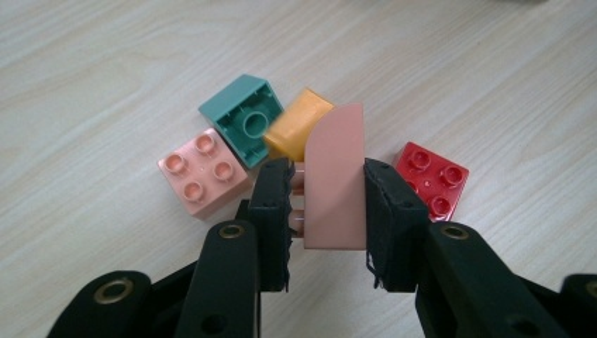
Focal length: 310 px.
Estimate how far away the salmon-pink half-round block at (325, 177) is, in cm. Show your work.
True size ≈ 1.9 cm
Endpoints: (304, 177), (363, 177)
Size in pixels = 363 - 304 = 59 px
Depth = focal length · true size / size in pixels = 310 · 1.9 / 59 = 10.0 cm
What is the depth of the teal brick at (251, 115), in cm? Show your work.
True size ≈ 3.1 cm
Endpoints: (224, 138), (275, 96)
Size in pixels = √((275 - 224)² + (138 - 96)²) = 66 px
Depth = focal length · true size / size in pixels = 310 · 3.1 / 66 = 14.6 cm
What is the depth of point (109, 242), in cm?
15.2
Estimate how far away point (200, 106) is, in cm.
15.7
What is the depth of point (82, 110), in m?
0.172
